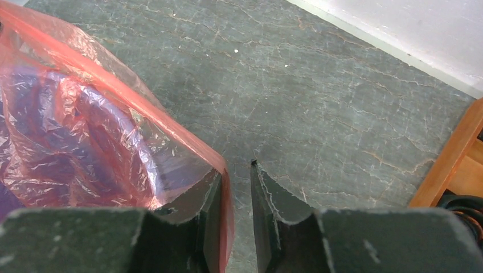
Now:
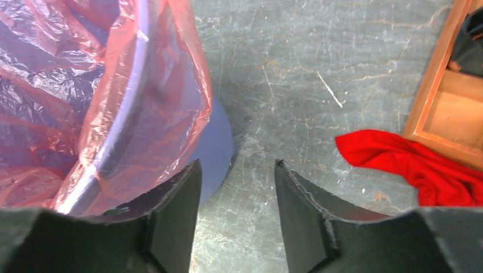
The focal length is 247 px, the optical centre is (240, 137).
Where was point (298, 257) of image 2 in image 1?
on the gripper
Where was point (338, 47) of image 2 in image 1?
[327, 168]
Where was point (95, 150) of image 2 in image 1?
moved
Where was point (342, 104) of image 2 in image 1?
hidden
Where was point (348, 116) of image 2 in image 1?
hidden
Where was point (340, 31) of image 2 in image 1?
[333, 152]
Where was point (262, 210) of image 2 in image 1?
out of view
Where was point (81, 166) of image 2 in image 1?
moved
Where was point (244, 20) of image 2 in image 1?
[245, 107]
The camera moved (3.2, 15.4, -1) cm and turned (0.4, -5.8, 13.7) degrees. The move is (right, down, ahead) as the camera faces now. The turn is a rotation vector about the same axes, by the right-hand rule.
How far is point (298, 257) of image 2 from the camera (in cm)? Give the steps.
Same point in image 1: it moves with the camera, so can't triangulate
Depth by eye ≈ 8.7 cm
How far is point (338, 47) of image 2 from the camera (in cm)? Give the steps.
Same point in image 1: (327, 168)
Lens distortion: small
With the camera's turn undone = (327, 168) rotated by (-0.4, 5.8, -13.7) degrees = (361, 146)
Disparity in y = 146 - 47 = 99 px
Pixels from centre = 146 - 137 = 9 px
Depth = (focal length * move down - pixels from centre * move ahead) / disparity = (247 * 15.4 - 9 * (-1)) / 99 = (3803.8 - (-9)) / 99 = 3812.8 / 99 = 38.5 cm
